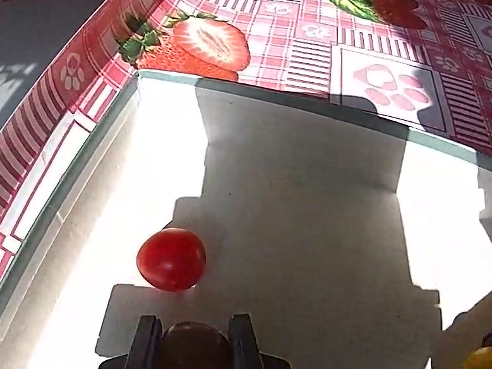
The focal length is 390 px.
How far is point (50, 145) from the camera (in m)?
0.156
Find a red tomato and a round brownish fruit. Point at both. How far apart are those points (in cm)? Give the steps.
Red tomato: at (172, 258), depth ≈ 12.7 cm
Round brownish fruit: at (192, 354), depth ≈ 10.7 cm
Difference in the image plane ≈ 2.7 cm
Depth difference = 12.7 - 10.7 = 2.0 cm
Total distance = √(difference in the image plane² + depth difference²) = √(2.7² + 2.0²) = 3.4 cm
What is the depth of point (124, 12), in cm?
19.1
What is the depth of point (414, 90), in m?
0.197
